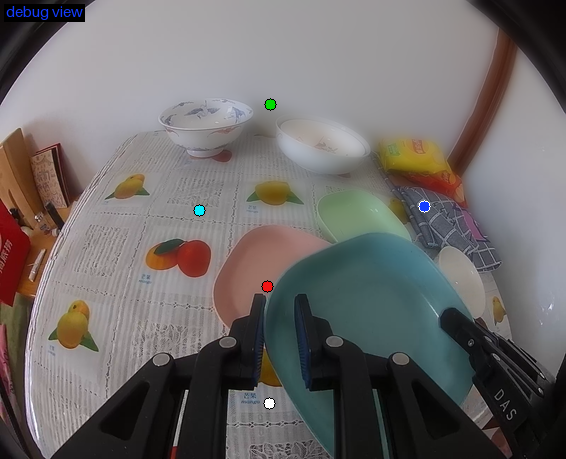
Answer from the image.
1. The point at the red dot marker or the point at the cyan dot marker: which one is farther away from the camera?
The point at the cyan dot marker is further.
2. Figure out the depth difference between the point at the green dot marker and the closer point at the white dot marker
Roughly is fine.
Looks like 10 inches.
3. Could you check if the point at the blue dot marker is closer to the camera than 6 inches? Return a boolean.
false
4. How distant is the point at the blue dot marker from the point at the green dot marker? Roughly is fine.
Best guess: 16 inches.
